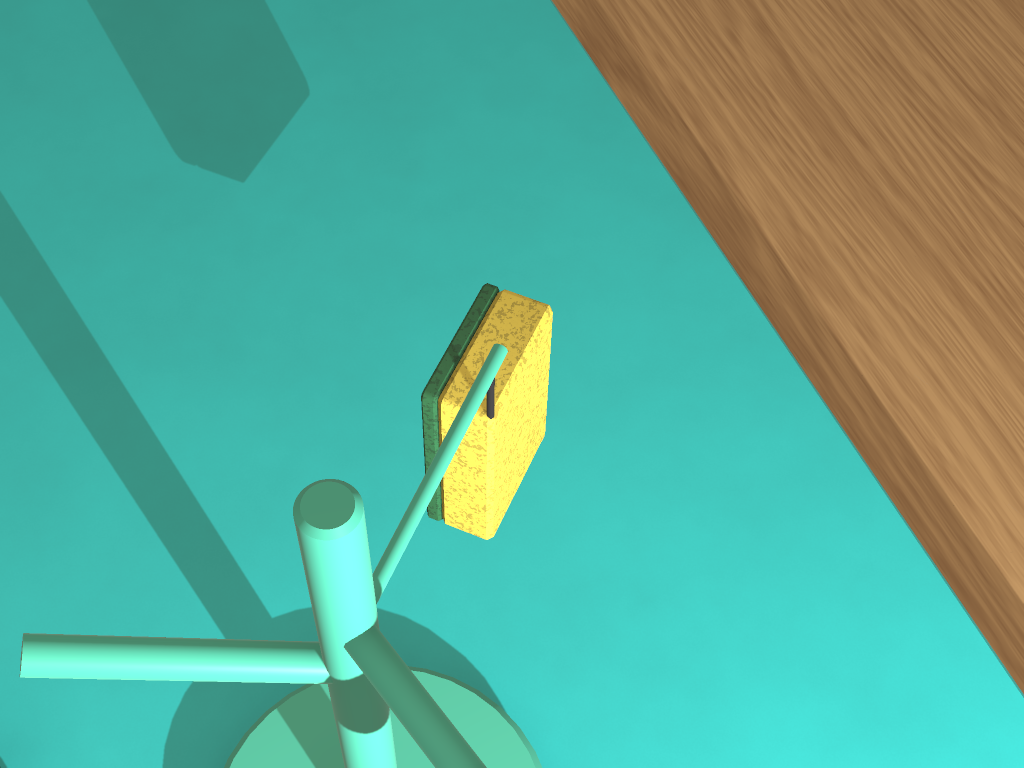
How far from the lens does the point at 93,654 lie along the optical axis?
44.5 centimetres

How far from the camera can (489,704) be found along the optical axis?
624 mm

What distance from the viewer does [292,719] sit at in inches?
24.37

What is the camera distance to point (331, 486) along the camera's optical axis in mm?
399

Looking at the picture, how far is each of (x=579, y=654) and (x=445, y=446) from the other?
192 millimetres

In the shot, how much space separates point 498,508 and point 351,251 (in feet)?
0.740

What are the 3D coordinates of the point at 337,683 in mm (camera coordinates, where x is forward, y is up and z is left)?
(468, -90, 52)

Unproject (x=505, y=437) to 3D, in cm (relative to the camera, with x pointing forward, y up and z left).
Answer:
(55.9, -1.9, 0.2)

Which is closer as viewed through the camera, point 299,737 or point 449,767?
point 449,767

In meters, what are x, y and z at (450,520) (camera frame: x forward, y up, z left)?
(0.600, -0.053, 0.024)

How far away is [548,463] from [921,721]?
0.194 meters

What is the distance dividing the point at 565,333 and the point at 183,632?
0.227 m

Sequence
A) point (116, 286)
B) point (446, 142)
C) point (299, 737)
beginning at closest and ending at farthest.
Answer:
point (299, 737)
point (116, 286)
point (446, 142)

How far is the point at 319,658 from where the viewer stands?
0.466 m

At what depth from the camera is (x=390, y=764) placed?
20.97 inches

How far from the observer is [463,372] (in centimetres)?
54.3

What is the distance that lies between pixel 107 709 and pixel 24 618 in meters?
0.057

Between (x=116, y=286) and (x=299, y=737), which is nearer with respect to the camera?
(x=299, y=737)

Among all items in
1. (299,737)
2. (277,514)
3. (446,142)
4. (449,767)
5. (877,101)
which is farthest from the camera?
(877,101)

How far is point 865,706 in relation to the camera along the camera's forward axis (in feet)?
2.102

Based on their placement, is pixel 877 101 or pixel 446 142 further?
pixel 877 101

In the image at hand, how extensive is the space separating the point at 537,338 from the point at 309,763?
0.195m

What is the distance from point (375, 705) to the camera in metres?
0.485
